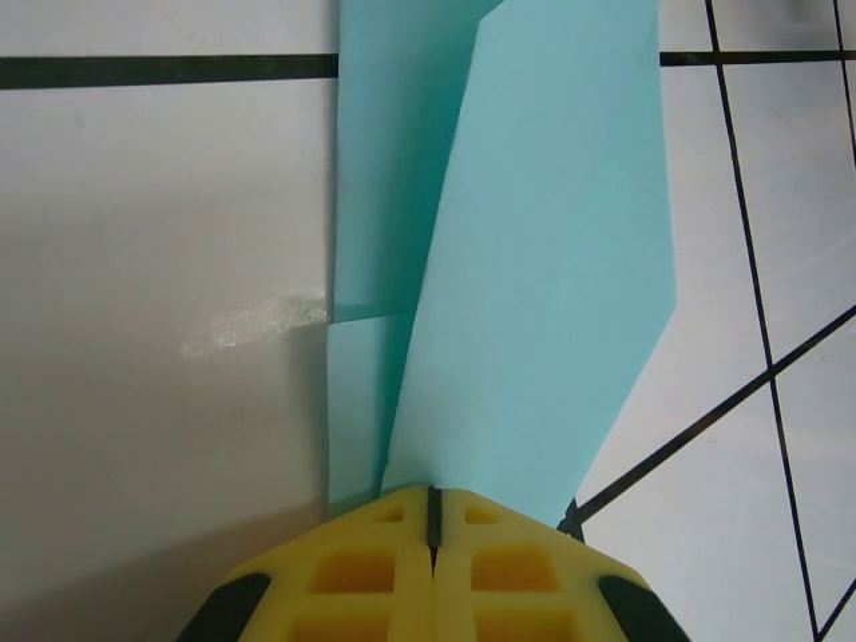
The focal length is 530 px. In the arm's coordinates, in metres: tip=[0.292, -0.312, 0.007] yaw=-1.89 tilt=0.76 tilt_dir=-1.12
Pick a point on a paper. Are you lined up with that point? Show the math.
Paper: at (549, 297)
Where the gripper would land if it went straight down: (421, 511)
Error right in the image: about 0.030 m
Error up in the image: about 0.040 m
Image right, in the arm's axes = (cos(yaw), sin(yaw)) = (cos(-1.89), sin(-1.89)) = (-0.314, -0.949)
Image up, in the arm's axes = (-sin(yaw), cos(yaw)) = (0.949, -0.314)
Move = error right * image right + error up * image up = 0.030 * (-0.314, -0.949) + 0.040 * (0.949, -0.314) = (0.029, -0.041) m
Target = tip + move = (0.292, -0.312) + (0.029, -0.041) = (0.321, -0.353) m
Length of the move = sqrt(0.029^2 + (-0.041)^2) = 0.050 m
Lined up (within 0.02 m)? 0.050 >= 0.02, so no
